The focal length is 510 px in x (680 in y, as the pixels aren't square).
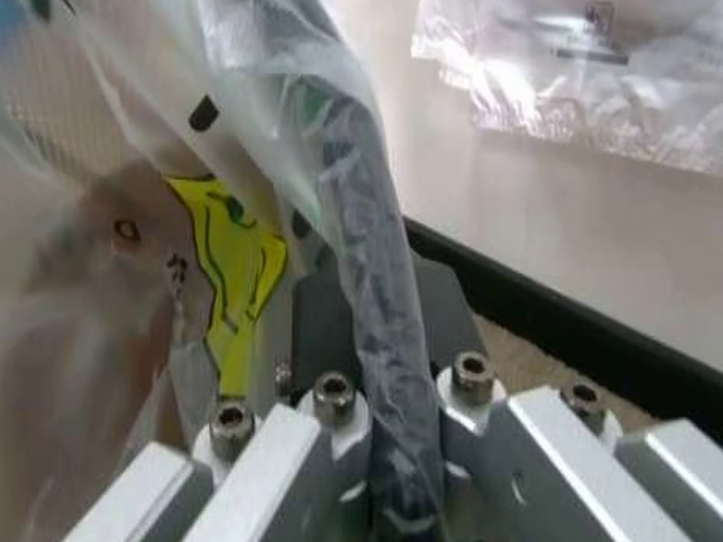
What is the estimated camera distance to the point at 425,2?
0.38 metres

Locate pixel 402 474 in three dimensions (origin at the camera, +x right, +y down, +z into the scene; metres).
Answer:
(0.007, 0.027, 0.093)

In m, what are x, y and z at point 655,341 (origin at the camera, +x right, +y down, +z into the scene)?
(0.234, 0.042, 0.433)

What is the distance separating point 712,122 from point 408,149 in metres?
0.28

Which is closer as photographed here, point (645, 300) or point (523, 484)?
point (523, 484)

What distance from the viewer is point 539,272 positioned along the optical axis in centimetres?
48.1

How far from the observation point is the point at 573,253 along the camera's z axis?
452 millimetres

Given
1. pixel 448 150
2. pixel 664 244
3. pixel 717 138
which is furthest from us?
pixel 448 150

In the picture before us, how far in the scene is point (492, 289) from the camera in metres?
0.51

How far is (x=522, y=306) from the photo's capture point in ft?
1.63

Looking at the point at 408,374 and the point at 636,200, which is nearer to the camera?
the point at 408,374

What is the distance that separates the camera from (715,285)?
388 mm

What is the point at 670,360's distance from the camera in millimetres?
425

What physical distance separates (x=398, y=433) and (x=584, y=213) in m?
0.39

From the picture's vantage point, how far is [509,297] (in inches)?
19.77

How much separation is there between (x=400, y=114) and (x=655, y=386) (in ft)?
0.94

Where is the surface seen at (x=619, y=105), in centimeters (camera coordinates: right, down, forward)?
(14.8, -7.2, 30.8)

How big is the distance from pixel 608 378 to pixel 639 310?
0.06 m

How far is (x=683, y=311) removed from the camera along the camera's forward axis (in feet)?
1.35

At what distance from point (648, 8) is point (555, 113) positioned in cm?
6.2

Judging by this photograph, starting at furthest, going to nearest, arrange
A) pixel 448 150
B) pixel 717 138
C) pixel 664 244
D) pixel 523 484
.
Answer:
1. pixel 448 150
2. pixel 664 244
3. pixel 717 138
4. pixel 523 484

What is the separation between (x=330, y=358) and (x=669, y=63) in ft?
0.91
